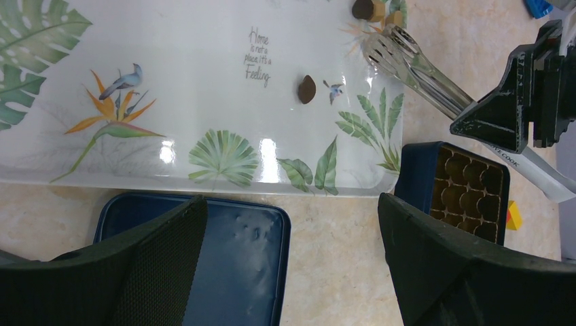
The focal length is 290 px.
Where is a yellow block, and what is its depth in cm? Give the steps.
Pixel: (515, 217)
Opposite edges: (513, 229), (516, 204)
Apparent size = sqrt((516 - 513)^2 + (229 - 204)^2) = 25 px
True size ≈ 4.6 cm
Distance from the camera = focal length * true size / apparent size = 290 * 4.6 / 25 = 53.4 cm
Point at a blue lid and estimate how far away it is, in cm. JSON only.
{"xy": [236, 292], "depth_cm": 31.2}
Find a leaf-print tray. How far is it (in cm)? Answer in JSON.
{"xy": [151, 103], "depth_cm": 27.3}
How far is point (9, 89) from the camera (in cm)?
22.8
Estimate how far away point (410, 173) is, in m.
0.409
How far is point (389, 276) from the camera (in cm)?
41.7
